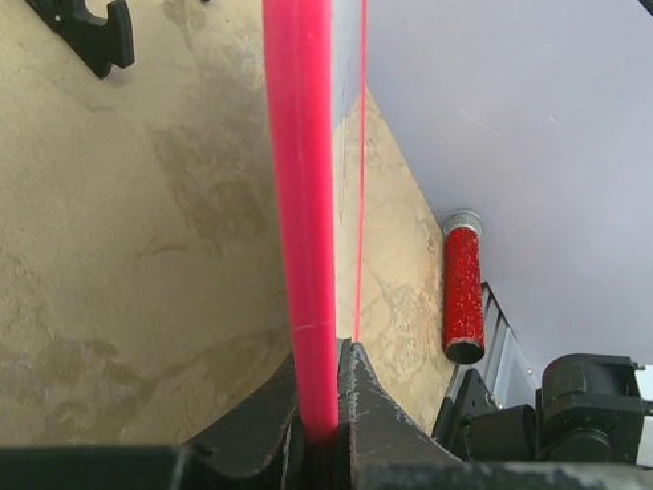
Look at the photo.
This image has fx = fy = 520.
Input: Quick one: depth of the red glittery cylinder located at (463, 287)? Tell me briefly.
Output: The red glittery cylinder located at (463, 287) appears at a camera distance of 556 millimetres.
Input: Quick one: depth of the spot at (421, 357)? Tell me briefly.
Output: The spot at (421, 357) appears at a camera distance of 463 millimetres.
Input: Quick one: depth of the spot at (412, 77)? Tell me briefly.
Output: The spot at (412, 77) appears at a camera distance of 634 millimetres.
